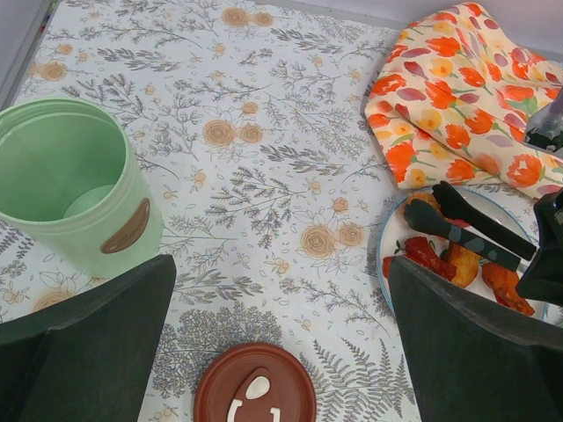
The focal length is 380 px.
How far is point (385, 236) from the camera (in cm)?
43.4
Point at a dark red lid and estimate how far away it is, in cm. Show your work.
Pixel: (253, 360)
Edge pixels: (200, 382), (310, 382)
Size in the image = 310 - 200 = 110 px
Physical size: about 10.4 cm
Depth = focal length * physical size / size in the image = 380 * 10.4 / 110 = 35.9 cm
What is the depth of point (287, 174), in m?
0.46
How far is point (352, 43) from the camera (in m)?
0.56
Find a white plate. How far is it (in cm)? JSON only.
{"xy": [396, 232], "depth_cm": 44.3}
